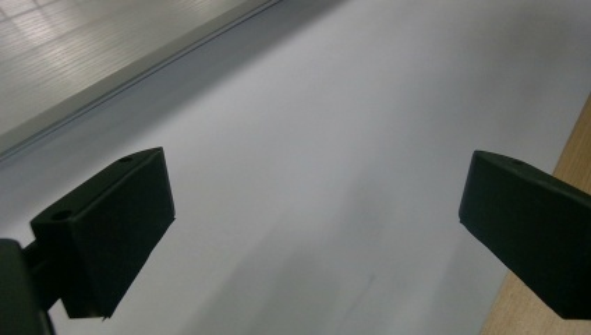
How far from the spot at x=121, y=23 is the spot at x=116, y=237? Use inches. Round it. approx. 9in
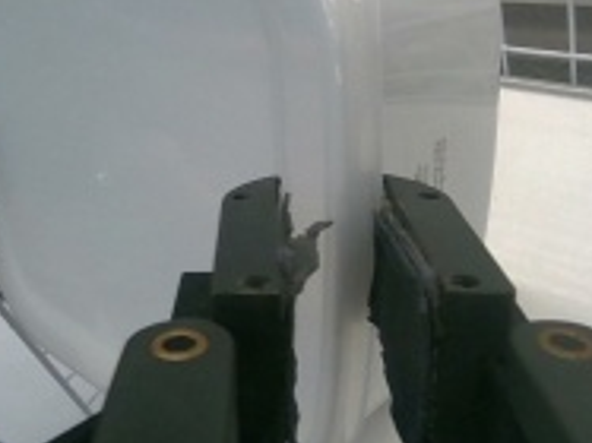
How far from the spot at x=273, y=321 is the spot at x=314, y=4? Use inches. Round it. approx. 2in
